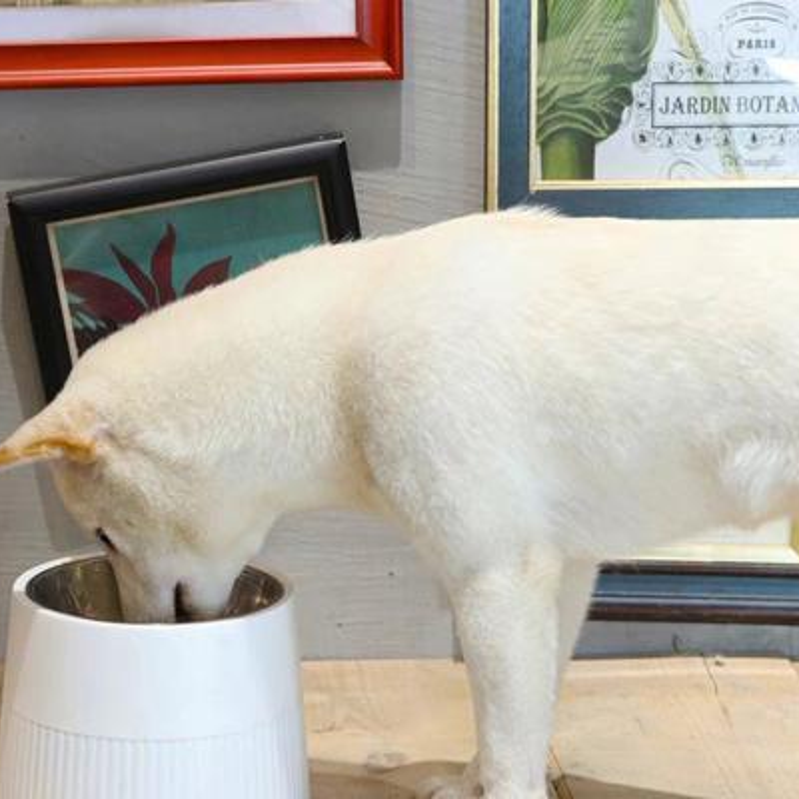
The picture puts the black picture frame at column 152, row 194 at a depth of 5.7 feet.
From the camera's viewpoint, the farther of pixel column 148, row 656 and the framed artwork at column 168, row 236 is the framed artwork at column 168, row 236.
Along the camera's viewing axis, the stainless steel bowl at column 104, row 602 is 5.2 feet out.
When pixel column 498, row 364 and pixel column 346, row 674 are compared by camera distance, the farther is pixel column 346, row 674.
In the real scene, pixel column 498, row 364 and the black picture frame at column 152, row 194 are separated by 1.5 feet, point to point.
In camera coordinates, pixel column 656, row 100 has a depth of 5.7 feet.
